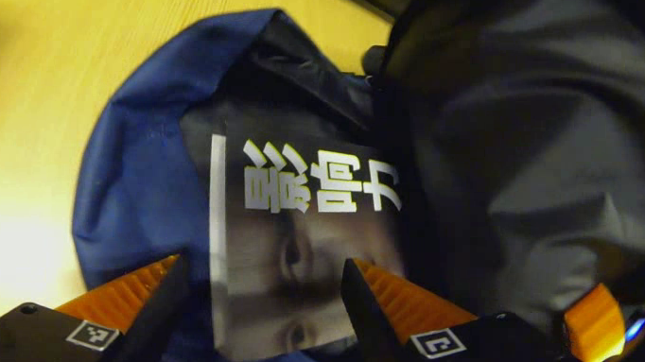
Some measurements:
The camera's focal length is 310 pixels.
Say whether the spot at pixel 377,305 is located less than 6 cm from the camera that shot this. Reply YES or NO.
NO
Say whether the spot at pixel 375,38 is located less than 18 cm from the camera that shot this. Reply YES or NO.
NO
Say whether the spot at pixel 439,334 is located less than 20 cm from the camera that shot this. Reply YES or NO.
YES
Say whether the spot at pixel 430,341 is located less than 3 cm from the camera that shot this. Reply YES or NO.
NO
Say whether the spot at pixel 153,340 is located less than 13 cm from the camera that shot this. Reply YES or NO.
YES
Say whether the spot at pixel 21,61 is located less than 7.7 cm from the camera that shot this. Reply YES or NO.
NO
